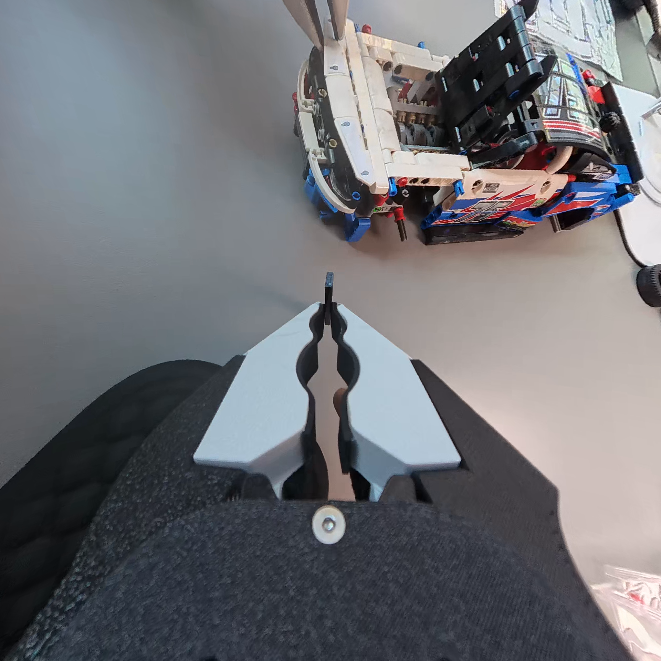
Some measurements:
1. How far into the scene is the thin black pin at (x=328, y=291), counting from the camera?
14.3cm
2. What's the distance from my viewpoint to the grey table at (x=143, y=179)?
15.9cm
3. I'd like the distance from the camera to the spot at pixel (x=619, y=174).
21.6cm
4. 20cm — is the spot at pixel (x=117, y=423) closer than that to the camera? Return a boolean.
true
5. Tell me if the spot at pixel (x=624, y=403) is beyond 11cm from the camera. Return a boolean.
true
